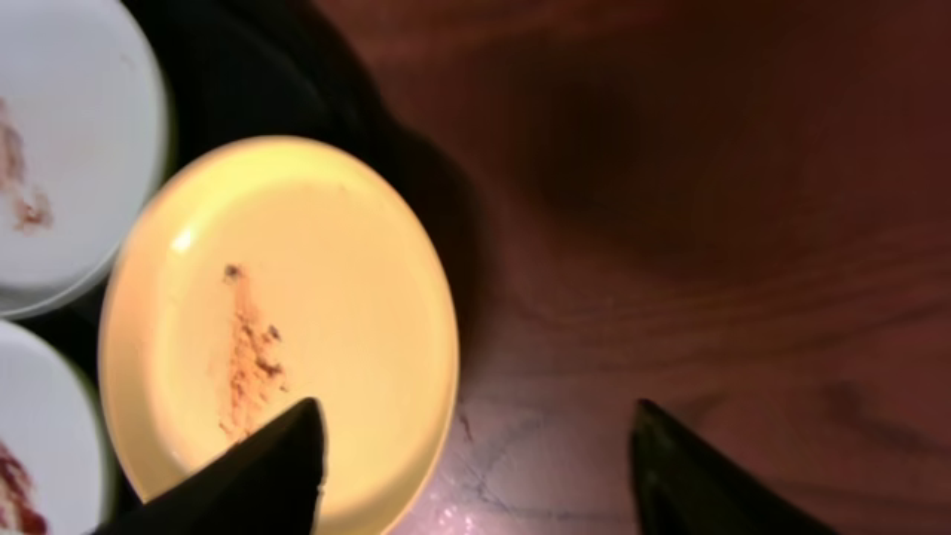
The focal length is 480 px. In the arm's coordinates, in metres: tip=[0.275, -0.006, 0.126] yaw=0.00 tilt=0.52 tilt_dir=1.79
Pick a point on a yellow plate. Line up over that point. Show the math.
Yellow plate: at (275, 327)
Going straight down, the gripper lands at: (508, 360)
Gap right in the picture ~ -0.109 m
Gap up in the picture ~ 0.015 m
Picture right, in the arm's axes = (cos(yaw), sin(yaw)) = (cos(0.00), sin(0.00)) = (1.000, 0.000)
Picture up, in the arm's axes = (-sin(yaw), cos(yaw)) = (0.000, 1.000)
Move = gap right * picture right + gap up * picture up = -0.109 * (1.000, 0.000) + 0.015 * (0.000, 1.000) = (-0.109, 0.015) m
Goal = tip + move = (0.275, -0.006) + (-0.109, 0.015) = (0.166, 0.009) m
Distance to move = sqrt((-0.109)**2 + 0.015**2) = 0.110 m
Lined up to begin with (within 0.02 m)? 0.110 >= 0.02, so no
